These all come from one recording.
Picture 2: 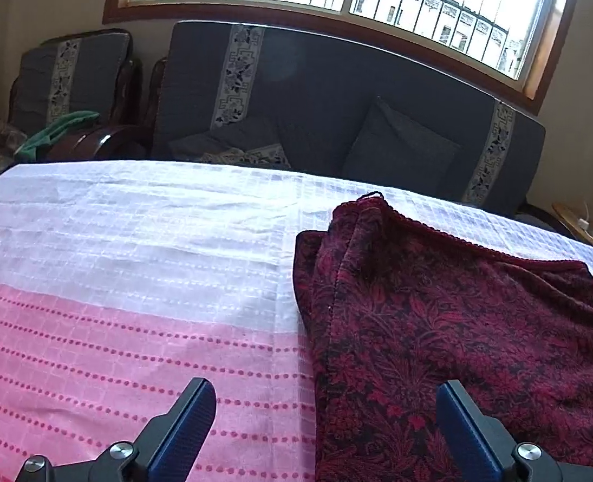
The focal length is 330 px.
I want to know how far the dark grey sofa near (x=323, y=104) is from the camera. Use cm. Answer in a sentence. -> The dark grey sofa near (x=323, y=104) has a depth from the camera of 111.1 cm.
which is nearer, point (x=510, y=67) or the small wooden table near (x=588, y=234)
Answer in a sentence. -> Between point (x=510, y=67) and the small wooden table near (x=588, y=234), the one more in the foreground is the small wooden table near (x=588, y=234).
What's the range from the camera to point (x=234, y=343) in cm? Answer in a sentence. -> Seen from the camera, point (x=234, y=343) lies at a depth of 20.1 cm.
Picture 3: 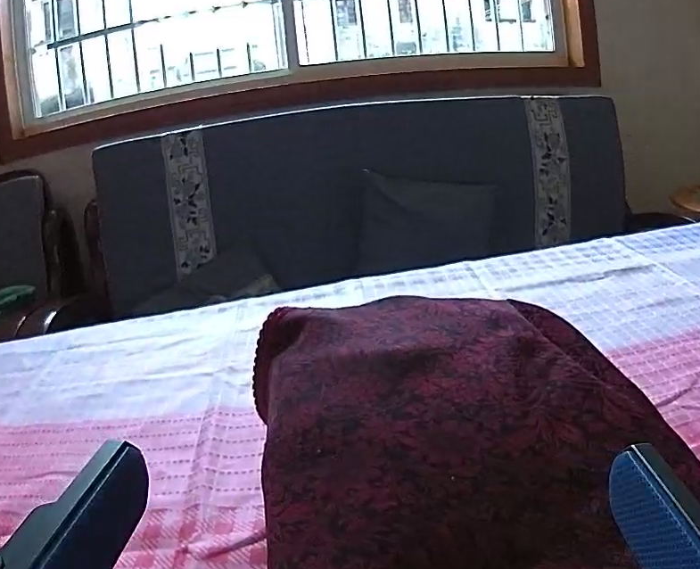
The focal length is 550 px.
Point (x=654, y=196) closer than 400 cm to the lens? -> yep
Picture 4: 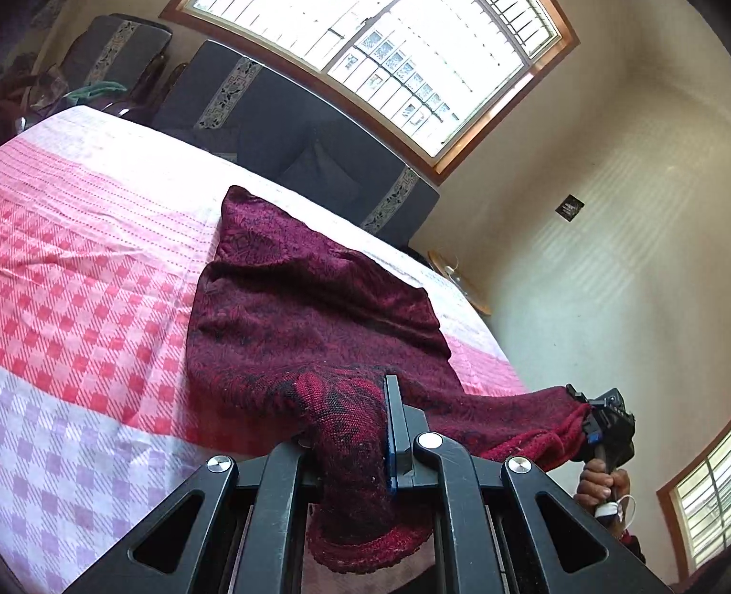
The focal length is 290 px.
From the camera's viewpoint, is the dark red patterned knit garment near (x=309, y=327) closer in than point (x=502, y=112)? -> yep
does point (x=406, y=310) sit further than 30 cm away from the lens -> yep
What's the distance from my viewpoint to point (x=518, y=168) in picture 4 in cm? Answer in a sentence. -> Point (x=518, y=168) in picture 4 sits 179.7 cm from the camera.
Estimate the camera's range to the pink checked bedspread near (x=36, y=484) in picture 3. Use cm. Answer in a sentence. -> The estimated depth of the pink checked bedspread near (x=36, y=484) in picture 3 from the camera is 37.7 cm.
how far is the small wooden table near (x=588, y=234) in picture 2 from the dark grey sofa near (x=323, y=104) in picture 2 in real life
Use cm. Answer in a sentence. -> The distance from the dark grey sofa near (x=323, y=104) in picture 2 to the small wooden table near (x=588, y=234) in picture 2 is 118.7 cm.
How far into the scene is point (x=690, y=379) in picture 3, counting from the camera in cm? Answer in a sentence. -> Along the camera's viewing axis, point (x=690, y=379) in picture 3 is 41.3 cm out.
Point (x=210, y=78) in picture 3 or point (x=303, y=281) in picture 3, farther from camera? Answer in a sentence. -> Between point (x=303, y=281) in picture 3 and point (x=210, y=78) in picture 3, the one that lies farther from the camera is point (x=210, y=78) in picture 3.
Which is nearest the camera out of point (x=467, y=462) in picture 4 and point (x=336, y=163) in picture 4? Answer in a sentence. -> Point (x=467, y=462) in picture 4 and point (x=336, y=163) in picture 4 differ in depth, and the closer of them is point (x=467, y=462) in picture 4.
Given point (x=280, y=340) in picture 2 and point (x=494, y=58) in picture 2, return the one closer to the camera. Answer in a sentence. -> Looking at point (x=280, y=340) in picture 2 and point (x=494, y=58) in picture 2, what sits nearer the lens is point (x=280, y=340) in picture 2.
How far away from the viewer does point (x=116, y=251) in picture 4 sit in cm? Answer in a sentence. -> Point (x=116, y=251) in picture 4 lies at roughly 21.2 cm from the camera.
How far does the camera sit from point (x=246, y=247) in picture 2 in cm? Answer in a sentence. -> Along the camera's viewing axis, point (x=246, y=247) in picture 2 is 28.8 cm out.
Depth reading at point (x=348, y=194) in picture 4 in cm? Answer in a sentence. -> The camera sees point (x=348, y=194) in picture 4 at a depth of 136.5 cm.
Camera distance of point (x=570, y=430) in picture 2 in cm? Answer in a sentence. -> Point (x=570, y=430) in picture 2 is at a depth of 11.4 cm.
